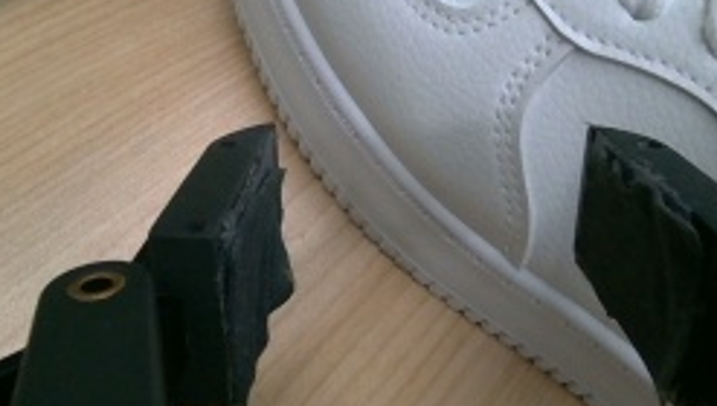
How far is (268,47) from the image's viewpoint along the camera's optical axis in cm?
15.1

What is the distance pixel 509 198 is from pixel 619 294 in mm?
38

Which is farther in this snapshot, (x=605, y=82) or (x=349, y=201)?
(x=349, y=201)

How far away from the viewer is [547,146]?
0.118m

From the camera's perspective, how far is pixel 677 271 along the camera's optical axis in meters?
0.074

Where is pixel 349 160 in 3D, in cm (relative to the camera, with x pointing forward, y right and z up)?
(14.4, -0.2, 1.0)

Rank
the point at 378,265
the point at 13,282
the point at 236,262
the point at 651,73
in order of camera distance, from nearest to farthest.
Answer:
the point at 236,262
the point at 651,73
the point at 13,282
the point at 378,265

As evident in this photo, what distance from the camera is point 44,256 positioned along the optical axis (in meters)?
0.138

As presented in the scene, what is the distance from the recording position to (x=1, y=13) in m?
0.154

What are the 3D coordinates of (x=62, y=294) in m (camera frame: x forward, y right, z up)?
(0.067, -0.031, -0.010)

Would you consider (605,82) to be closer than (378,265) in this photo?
Yes

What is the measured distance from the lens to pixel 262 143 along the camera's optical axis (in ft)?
0.313

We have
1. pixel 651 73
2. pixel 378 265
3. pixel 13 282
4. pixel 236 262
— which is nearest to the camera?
pixel 236 262

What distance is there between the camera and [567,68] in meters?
0.114

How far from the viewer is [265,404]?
0.456ft

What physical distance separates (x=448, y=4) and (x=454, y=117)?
22mm

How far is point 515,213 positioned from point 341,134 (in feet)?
0.141

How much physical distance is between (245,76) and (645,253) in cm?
11.5

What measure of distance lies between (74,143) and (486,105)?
9.5 centimetres

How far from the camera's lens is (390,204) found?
0.468 feet

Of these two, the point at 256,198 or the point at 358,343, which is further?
the point at 358,343

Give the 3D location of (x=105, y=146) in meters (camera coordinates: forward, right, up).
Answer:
(0.149, -0.060, 0.013)

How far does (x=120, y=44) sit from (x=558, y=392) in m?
0.140
